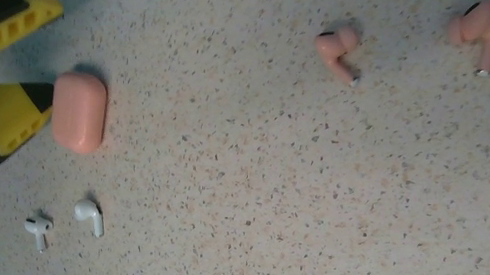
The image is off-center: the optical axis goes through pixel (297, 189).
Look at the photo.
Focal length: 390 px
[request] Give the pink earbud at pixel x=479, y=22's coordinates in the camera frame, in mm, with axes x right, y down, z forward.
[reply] (80, -73, 171)
